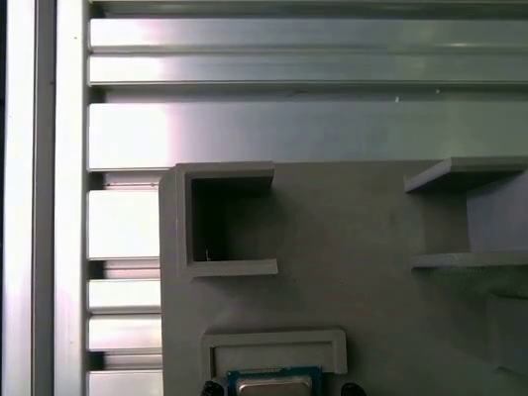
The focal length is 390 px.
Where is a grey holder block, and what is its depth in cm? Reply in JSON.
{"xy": [483, 203], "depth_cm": 16.0}
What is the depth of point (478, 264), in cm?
13.2
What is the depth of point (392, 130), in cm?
17.9
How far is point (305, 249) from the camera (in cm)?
16.9
